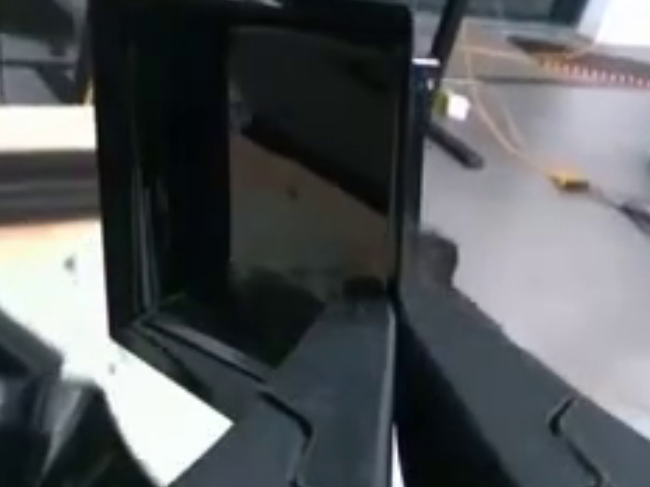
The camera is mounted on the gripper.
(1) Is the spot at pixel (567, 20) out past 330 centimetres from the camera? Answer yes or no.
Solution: Yes
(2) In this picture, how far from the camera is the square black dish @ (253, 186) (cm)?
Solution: 12.5 centimetres
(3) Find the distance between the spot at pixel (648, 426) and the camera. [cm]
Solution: 227.4 centimetres
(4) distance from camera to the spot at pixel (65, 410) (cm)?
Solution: 22.6 centimetres
